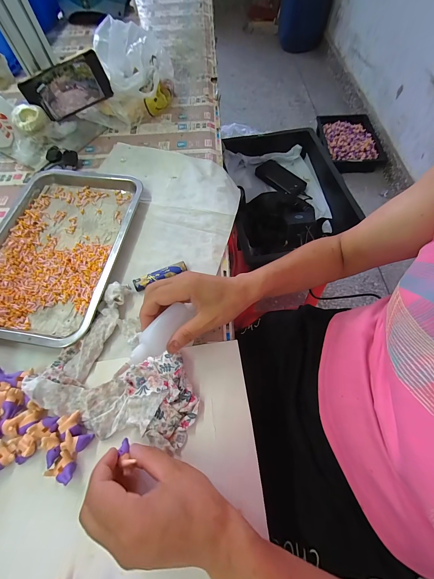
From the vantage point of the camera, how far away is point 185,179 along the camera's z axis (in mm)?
463

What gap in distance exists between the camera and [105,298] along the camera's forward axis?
13.67 inches

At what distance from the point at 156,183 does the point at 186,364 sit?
0.342m

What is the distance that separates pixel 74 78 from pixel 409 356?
727 millimetres

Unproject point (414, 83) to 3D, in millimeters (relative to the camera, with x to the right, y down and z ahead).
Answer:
(911, -952, 1147)

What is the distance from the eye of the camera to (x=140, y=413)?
28.0 centimetres

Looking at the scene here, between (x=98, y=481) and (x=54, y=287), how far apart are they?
0.872 feet

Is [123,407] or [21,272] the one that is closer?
[123,407]

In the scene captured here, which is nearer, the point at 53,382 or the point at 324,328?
the point at 53,382

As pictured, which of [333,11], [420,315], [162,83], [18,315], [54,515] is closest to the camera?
[420,315]

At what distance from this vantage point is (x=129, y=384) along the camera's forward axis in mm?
293

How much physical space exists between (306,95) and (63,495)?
7.417 feet

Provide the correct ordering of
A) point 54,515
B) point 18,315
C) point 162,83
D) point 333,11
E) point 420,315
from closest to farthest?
1. point 420,315
2. point 54,515
3. point 18,315
4. point 162,83
5. point 333,11

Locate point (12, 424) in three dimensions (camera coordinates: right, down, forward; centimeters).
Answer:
(-22.5, 14.9, 27.3)

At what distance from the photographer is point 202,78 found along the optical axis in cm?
61.5

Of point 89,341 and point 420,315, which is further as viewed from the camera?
point 89,341

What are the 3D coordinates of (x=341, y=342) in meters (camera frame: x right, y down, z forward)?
(0.172, 0.073, 0.343)

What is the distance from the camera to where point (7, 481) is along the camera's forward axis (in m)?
0.265

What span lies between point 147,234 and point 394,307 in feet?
1.158

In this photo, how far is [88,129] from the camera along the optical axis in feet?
1.712

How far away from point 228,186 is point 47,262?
33.2 centimetres

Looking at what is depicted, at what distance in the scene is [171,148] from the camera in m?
0.506

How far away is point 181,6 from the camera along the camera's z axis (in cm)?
81.8
